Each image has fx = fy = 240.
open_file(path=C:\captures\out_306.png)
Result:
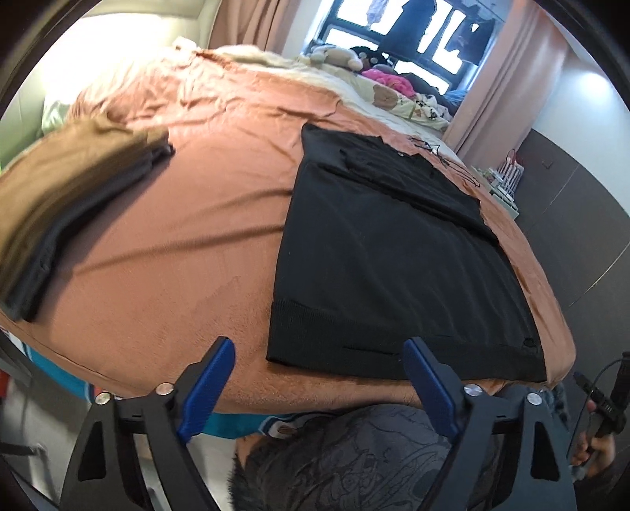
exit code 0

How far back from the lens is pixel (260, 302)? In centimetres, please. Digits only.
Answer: 20.9
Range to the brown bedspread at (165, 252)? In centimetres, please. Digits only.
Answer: 20.4
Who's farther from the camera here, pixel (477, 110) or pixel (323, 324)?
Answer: pixel (477, 110)
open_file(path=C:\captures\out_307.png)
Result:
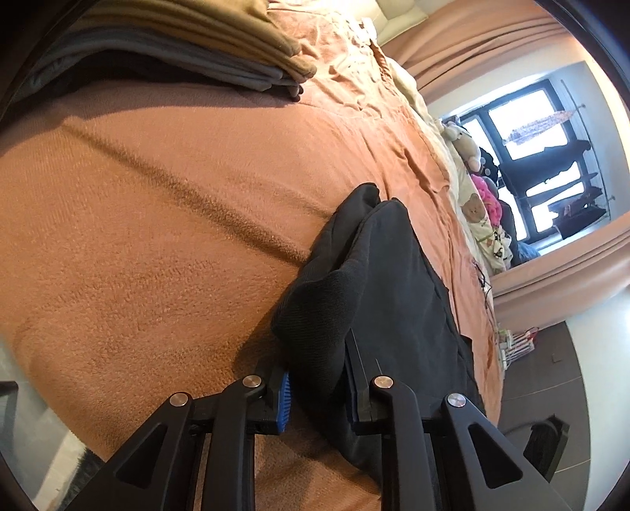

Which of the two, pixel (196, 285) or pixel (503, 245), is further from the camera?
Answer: pixel (503, 245)
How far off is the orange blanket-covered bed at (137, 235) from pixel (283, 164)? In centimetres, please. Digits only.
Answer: 13.9
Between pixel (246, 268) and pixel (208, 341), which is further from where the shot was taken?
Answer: pixel (246, 268)
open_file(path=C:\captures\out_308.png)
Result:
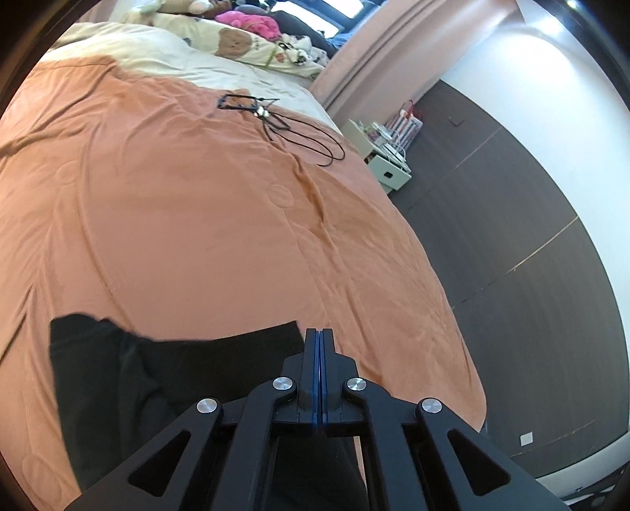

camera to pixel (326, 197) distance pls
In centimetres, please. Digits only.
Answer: 43.9
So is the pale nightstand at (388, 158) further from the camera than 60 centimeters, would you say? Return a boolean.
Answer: true
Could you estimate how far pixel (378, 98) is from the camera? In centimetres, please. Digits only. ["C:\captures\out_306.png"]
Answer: 133.9
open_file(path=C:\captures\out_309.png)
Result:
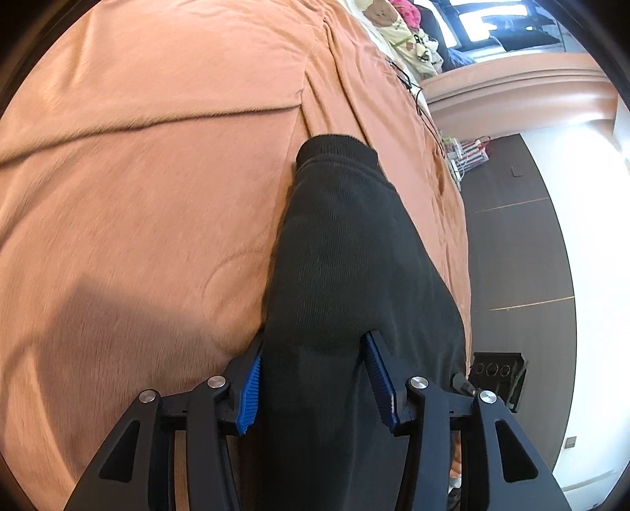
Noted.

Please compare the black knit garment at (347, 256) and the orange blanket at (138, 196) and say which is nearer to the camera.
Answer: orange blanket
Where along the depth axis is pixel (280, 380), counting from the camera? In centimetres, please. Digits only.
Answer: 9.2
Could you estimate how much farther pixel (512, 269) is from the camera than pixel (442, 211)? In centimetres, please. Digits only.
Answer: 67.7
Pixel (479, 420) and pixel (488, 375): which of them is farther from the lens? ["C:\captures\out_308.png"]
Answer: pixel (488, 375)
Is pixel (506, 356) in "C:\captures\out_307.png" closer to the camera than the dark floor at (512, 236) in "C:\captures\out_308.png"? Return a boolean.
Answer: false
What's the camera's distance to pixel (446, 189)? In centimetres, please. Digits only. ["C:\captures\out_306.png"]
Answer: 63.0
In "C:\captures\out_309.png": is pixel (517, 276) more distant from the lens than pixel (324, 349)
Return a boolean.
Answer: true
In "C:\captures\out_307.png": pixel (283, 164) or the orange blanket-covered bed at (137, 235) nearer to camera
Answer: orange blanket-covered bed at (137, 235)
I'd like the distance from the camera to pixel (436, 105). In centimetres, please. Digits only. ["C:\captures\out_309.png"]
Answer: 113.5
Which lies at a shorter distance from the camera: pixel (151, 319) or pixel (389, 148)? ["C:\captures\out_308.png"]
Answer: pixel (151, 319)
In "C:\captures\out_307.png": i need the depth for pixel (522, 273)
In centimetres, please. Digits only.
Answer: 127.1
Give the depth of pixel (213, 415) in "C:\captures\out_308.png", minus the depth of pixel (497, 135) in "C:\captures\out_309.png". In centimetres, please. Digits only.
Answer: -113.4
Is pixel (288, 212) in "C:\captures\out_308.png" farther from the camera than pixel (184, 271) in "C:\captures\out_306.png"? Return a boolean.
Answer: true
